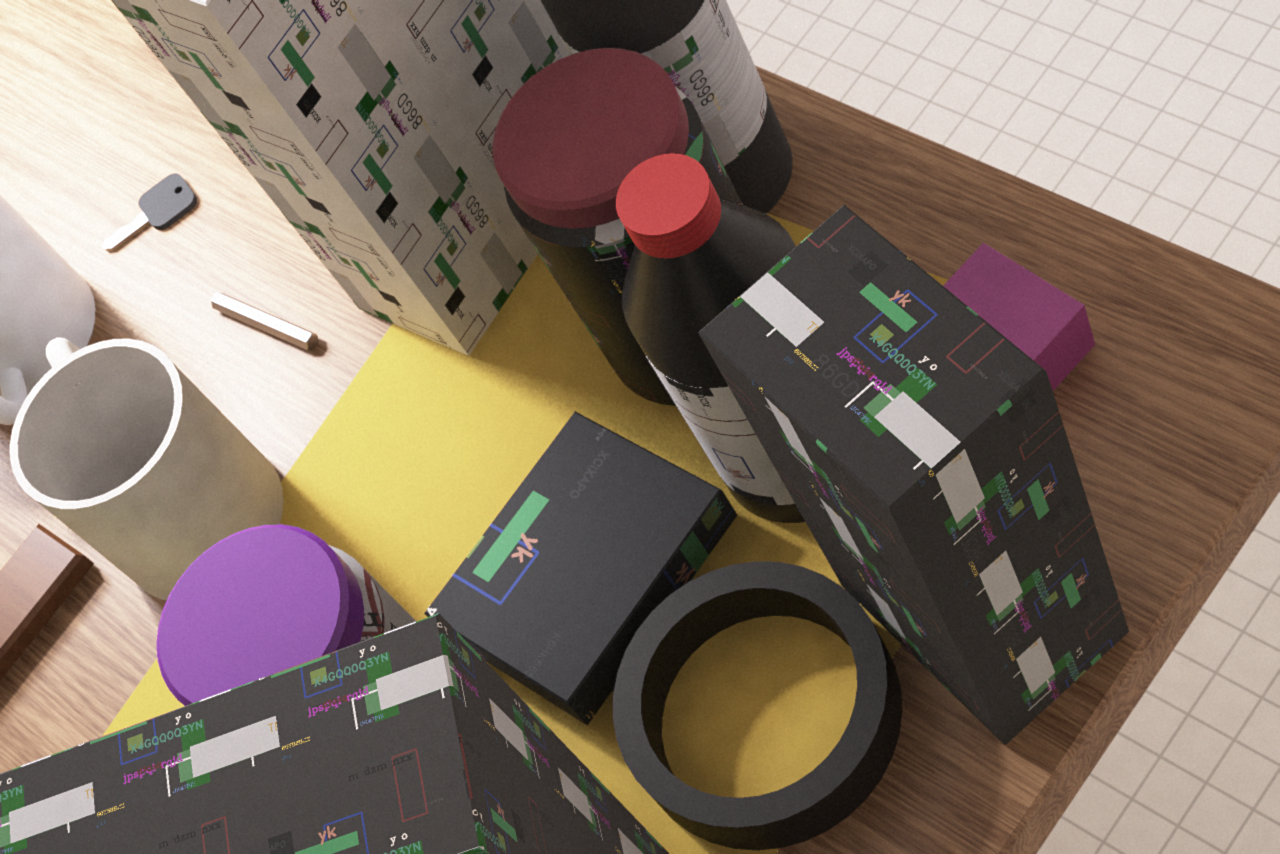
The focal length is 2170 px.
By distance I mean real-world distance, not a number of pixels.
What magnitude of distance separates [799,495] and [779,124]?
8.45 inches

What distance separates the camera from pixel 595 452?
80.2cm

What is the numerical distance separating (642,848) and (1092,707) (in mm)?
159

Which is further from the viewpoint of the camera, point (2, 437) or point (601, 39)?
point (2, 437)

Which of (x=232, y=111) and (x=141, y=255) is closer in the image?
(x=232, y=111)

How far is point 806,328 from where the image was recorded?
2.004 feet

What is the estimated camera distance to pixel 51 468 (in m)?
0.83

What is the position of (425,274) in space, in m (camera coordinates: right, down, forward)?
(-0.082, -0.058, 0.828)

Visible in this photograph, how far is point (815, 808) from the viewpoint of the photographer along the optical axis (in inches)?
27.90

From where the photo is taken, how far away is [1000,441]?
1.934 ft

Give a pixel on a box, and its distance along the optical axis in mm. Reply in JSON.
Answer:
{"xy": [925, 468], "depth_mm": 577}

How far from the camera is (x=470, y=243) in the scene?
0.84 metres

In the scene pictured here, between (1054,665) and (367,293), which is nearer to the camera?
(1054,665)

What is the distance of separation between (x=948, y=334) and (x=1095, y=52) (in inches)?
57.15

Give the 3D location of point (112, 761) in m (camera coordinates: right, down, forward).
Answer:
(-0.137, 0.087, 0.562)

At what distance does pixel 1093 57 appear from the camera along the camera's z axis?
77.60 inches

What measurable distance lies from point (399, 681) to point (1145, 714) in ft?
3.97

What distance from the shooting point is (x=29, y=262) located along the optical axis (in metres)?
0.90
